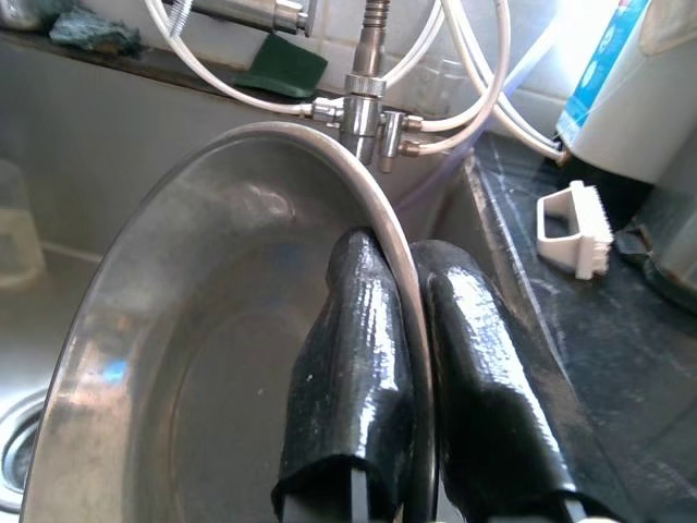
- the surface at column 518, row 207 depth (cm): 29
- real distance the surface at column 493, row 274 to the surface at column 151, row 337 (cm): 17
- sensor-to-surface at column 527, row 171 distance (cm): 36
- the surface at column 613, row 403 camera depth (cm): 15
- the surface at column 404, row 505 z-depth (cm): 6
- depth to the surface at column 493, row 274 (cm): 24
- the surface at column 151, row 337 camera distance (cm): 19
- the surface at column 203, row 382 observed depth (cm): 18
